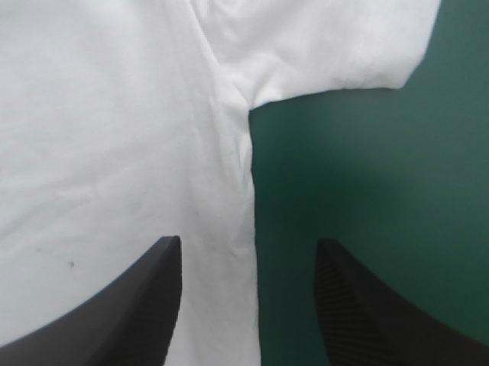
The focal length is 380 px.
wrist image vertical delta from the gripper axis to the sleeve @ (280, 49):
Up by 6.4 centimetres
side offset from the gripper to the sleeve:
Right by 1.3 centimetres
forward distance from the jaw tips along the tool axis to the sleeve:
5.1 centimetres
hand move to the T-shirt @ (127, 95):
Left by 4.9 centimetres, up by 4.5 centimetres, forward by 5.4 centimetres
